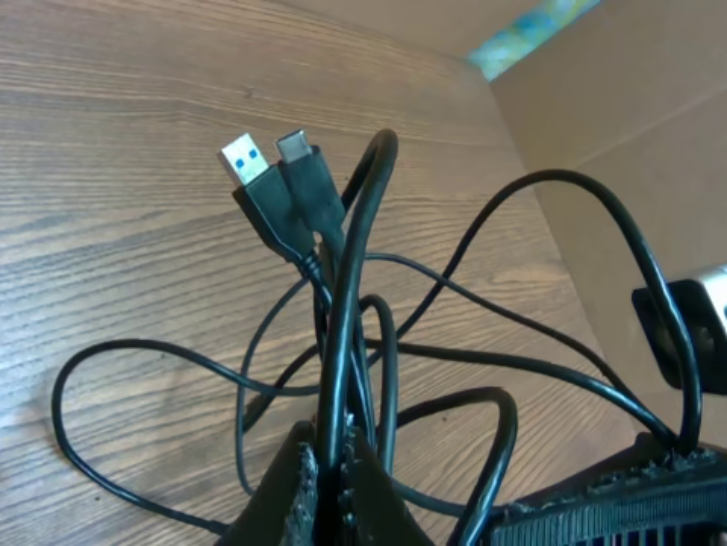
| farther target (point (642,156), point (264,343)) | point (642,156) |
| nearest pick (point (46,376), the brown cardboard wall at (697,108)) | point (46,376) |
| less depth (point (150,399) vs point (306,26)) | point (150,399) |
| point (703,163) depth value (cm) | 71 |
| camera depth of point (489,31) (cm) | 81 |
